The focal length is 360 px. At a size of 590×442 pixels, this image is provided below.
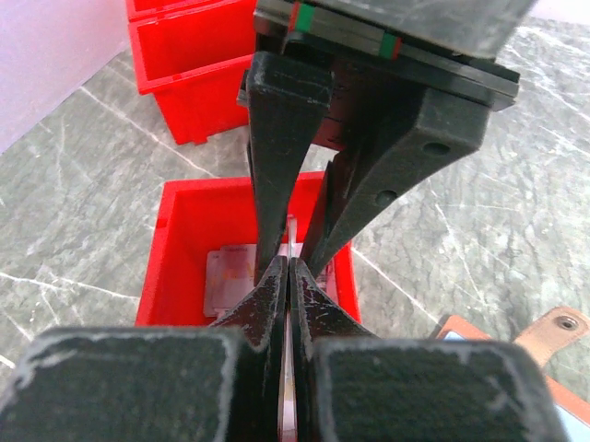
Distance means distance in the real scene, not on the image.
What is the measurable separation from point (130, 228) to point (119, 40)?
0.303m

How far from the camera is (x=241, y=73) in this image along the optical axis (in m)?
0.324

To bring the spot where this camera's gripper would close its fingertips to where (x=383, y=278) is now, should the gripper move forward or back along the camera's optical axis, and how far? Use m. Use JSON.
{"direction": "forward", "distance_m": 0.130}

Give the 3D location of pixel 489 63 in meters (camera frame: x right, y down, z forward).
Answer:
(0.056, -0.046, 0.102)

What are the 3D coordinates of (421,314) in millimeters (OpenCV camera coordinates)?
(93, 66, 262)

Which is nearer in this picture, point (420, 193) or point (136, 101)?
point (420, 193)

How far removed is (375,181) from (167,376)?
10.7 centimetres

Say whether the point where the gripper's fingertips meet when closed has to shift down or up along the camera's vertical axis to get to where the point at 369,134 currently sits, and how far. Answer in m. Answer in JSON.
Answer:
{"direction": "up", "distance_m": 0.052}

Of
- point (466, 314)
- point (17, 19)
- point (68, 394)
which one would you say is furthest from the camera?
point (17, 19)

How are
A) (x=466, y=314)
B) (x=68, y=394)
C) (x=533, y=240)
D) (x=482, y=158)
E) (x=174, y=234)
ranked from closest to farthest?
1. (x=68, y=394)
2. (x=174, y=234)
3. (x=466, y=314)
4. (x=533, y=240)
5. (x=482, y=158)

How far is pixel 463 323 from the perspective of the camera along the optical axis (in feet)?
0.814

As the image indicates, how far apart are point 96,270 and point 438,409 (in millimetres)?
325

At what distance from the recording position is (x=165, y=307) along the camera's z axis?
0.685 ft

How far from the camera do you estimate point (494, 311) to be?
25.9cm

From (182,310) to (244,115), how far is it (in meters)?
0.220

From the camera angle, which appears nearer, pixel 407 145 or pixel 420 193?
pixel 407 145

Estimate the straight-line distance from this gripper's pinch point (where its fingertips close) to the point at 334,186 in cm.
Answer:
4.3

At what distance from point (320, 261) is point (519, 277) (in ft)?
0.637

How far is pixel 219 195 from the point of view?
0.244 m

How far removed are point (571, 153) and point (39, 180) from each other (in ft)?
1.702

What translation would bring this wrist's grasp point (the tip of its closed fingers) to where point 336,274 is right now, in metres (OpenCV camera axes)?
(0.022, 0.010, 0.052)

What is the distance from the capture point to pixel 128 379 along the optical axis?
0.031 m

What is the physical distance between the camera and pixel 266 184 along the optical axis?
0.440 ft

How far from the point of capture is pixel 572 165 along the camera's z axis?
0.326m

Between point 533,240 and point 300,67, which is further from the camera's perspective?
point 533,240

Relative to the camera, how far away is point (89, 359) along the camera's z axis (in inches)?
1.27

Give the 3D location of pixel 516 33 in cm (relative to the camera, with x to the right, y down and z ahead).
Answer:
(27.8, -23.7, 44.5)
